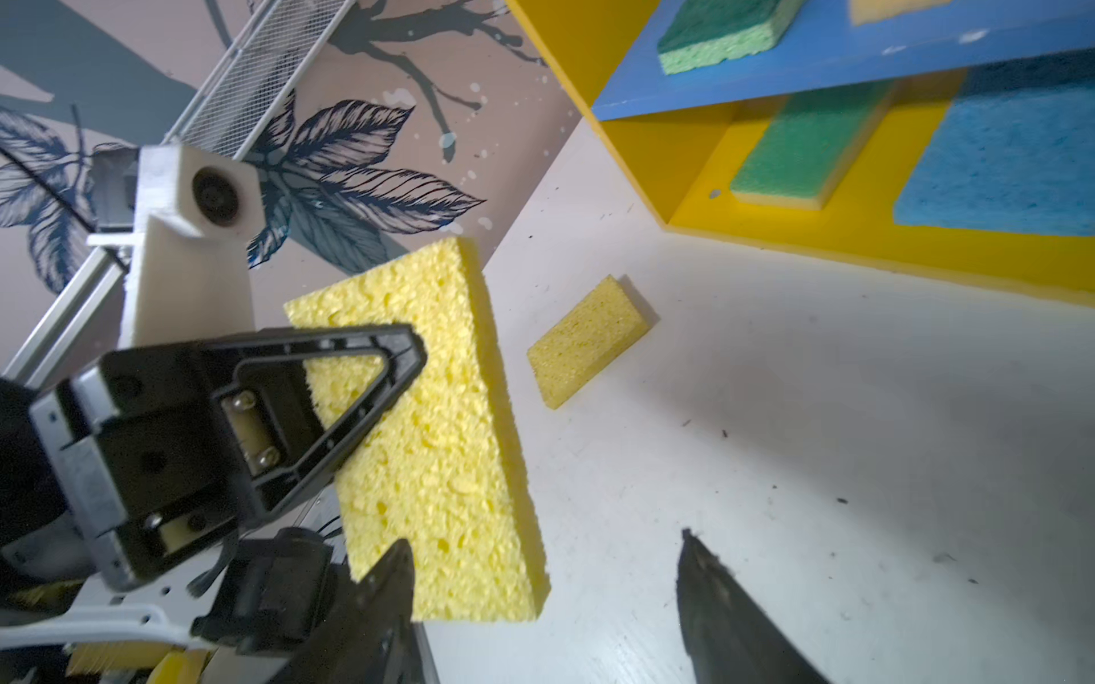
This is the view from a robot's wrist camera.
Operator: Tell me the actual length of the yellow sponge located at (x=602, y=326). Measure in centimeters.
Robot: 11.9
